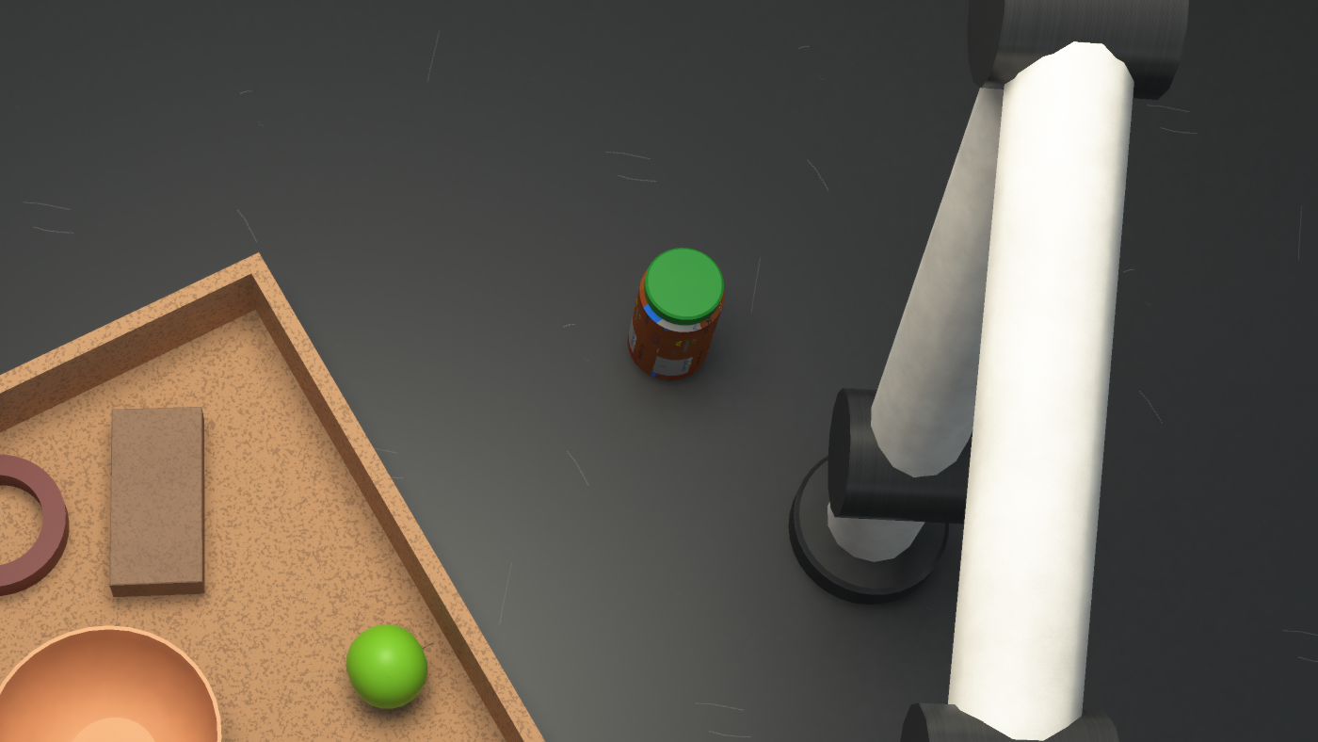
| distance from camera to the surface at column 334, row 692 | 1.89 m. |
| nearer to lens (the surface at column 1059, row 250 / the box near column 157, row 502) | The surface at column 1059, row 250. |
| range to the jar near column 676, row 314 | 1.91 m. |
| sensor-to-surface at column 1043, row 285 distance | 1.35 m. |
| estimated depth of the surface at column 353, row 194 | 2.07 m. |
